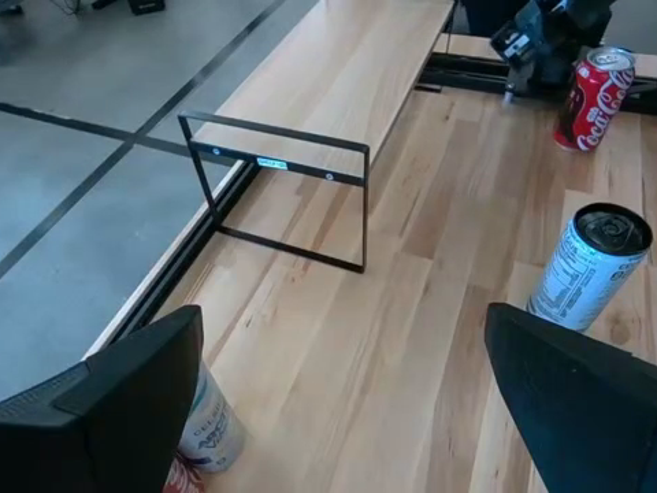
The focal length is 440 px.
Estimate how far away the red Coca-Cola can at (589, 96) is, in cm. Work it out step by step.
Physical size: about 6.2 cm
Opposite edges: (572, 89), (619, 108)
Size in pixels = sqrt((619 - 572)^2 + (108 - 89)^2) = 51 px
Distance = focal length * physical size / size in pixels = 440 * 6.2 / 51 = 53.5 cm
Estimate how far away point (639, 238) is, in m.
0.324
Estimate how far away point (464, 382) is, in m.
0.429
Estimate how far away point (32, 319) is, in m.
1.542
